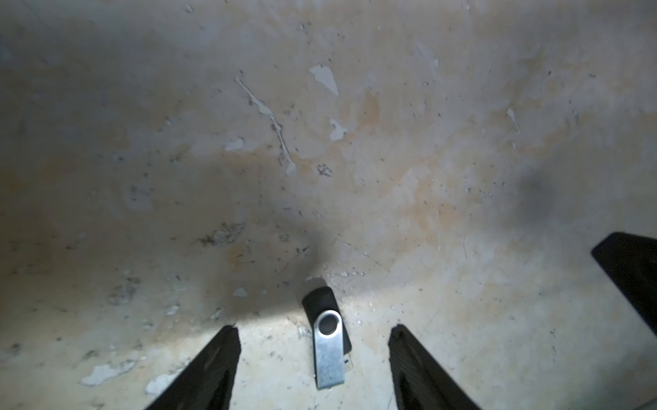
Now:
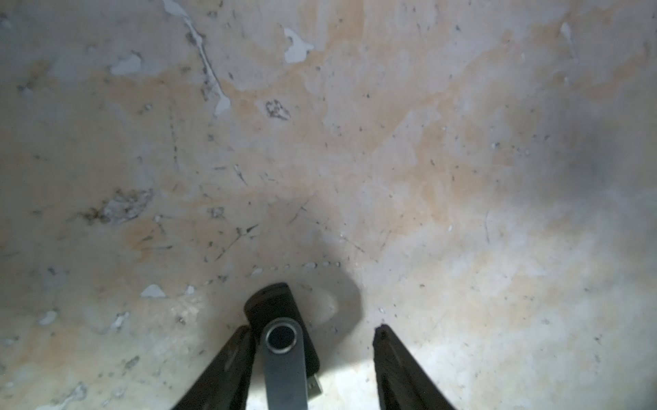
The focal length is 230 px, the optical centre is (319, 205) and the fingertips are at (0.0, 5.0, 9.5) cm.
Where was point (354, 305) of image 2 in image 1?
[373, 304]
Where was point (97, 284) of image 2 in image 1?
[205, 287]
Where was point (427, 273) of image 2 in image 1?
[424, 281]
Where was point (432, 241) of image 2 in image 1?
[426, 257]
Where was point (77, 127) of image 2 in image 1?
[203, 183]
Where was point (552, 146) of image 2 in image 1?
[507, 189]
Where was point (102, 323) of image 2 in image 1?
[206, 315]
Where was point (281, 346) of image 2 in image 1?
[327, 331]
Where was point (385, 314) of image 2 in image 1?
[395, 311]
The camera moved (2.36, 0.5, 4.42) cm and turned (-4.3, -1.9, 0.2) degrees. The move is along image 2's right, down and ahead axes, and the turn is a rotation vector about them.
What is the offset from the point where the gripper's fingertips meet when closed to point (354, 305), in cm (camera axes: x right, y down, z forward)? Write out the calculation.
In image 1: (373, 304)
Lens distortion: small
Without the rotation = (373, 304) rotated by (4.3, 1.9, -0.2) degrees = (380, 285)
Shift in x = 380 - 354 = 26 px
Pixels from centre = 380 - 319 = 61 px
Depth = (focal length × move right - pixels from centre × move ahead) / shift = (230 × 2.36 - 61 × 4.42) / 26 = (542.8 - 269.62) / 26 = 273.18 / 26 = 10.5 cm
Right of the camera ≈ 1.6 cm
Down from the camera ≈ 4.3 cm
From the fingertips = (right, down, depth) - fingertips = (1.6, 4.3, 10.5) - (0.0, 5.0, 9.5) = (1.6, -0.7, 1.0) cm
Between the fingers? maybe
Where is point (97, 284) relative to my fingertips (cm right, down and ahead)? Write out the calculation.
In image 1: (205, 287)
Lens distortion: small
Without the rotation = (205, 287) rotated by (4.3, 1.9, -0.2) degrees = (217, 267)
Shift in x = 217 - 97 = 120 px
Pixels from centre = 217 - 319 = -102 px
Depth = (focal length × move right - pixels from centre × move ahead) / shift = (230 × 2.36 - (-102) × 4.42) / 120 = (542.8 - (-450.84)) / 120 = 993.64 / 120 = 8.3 cm
Right of the camera = (x - centre x) × depth / focal length = (97 - 319) × 8.3 / 230 = -8.0 cm
Down from the camera = (y - centre y) × depth / focal length = (284 - 205) × 8.3 / 230 = 2.9 cm
From the fingertips = (right, down, depth) - fingertips = (-8.0, 2.9, 8.3) - (0.0, 5.0, 9.5) = (-8.0, -2.1, -1.2) cm
Between the fingers? no
